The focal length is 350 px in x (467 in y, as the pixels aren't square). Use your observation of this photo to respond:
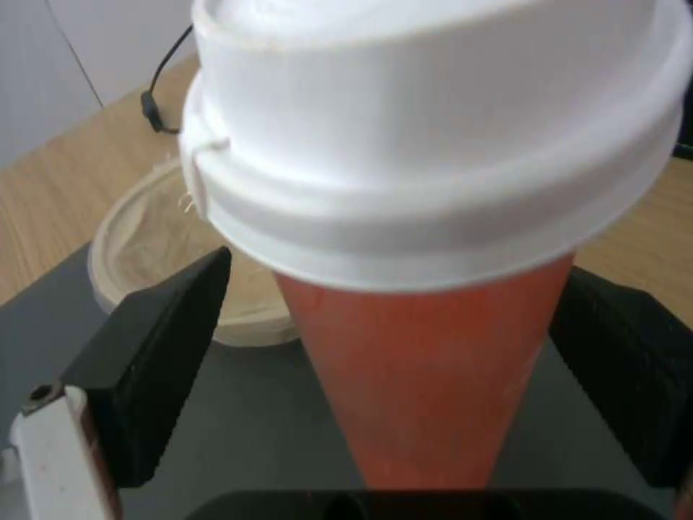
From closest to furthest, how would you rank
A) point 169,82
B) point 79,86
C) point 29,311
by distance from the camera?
point 29,311, point 169,82, point 79,86

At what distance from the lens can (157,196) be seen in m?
0.27

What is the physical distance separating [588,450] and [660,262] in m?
0.13

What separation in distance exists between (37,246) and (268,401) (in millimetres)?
322

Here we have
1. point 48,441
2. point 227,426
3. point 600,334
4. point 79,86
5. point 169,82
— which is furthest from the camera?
point 79,86

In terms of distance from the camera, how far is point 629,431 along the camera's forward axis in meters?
0.08

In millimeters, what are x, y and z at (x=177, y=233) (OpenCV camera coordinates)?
(-132, -15, 272)

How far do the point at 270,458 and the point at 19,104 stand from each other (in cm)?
101.6

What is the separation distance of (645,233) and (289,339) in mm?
269

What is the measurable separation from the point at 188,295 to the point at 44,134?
3.517 feet

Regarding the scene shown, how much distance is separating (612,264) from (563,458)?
124 mm

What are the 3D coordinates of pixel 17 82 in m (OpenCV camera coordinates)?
(-0.760, -0.305, 0.799)

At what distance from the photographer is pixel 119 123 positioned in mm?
510

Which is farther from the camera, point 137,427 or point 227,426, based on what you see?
point 227,426

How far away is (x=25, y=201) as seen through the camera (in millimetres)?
428

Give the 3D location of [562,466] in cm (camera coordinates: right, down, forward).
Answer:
(11.4, 8.2, 18.4)

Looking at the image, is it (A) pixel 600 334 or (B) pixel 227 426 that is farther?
(B) pixel 227 426

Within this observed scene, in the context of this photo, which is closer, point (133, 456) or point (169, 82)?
point (133, 456)

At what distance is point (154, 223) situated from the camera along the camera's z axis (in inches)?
10.42

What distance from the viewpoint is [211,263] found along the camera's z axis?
0.11 m

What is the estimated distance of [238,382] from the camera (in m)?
0.24

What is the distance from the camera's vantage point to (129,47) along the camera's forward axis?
2.825 feet

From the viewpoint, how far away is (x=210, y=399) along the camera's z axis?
9.33 inches
